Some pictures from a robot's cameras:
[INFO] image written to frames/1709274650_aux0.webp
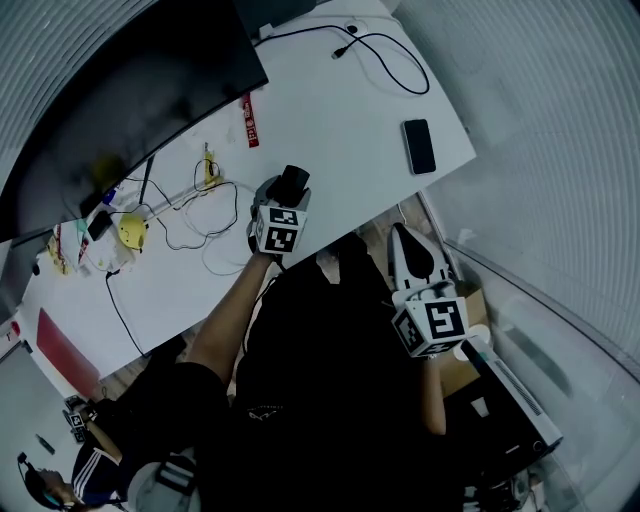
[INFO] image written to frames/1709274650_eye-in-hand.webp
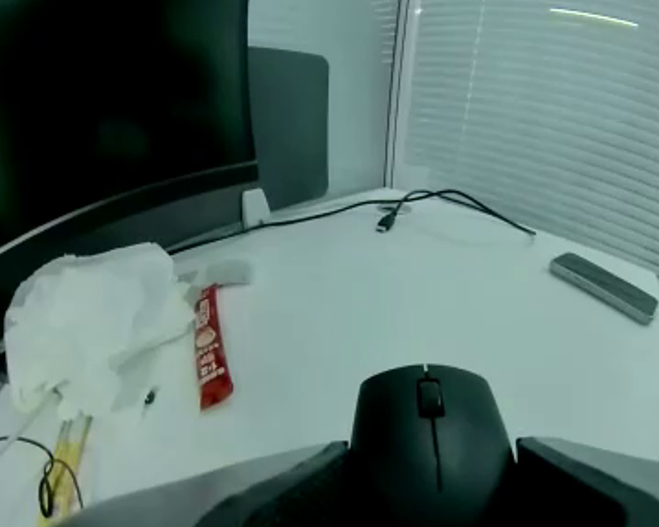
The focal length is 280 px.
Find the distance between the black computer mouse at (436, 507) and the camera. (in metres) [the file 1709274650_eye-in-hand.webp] 0.067
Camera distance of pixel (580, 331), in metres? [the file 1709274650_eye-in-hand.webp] 0.193
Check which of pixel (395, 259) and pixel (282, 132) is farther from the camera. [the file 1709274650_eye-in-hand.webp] pixel (282, 132)
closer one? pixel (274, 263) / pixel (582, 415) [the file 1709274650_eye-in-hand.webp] pixel (582, 415)
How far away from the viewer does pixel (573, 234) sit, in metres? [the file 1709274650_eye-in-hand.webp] 0.411
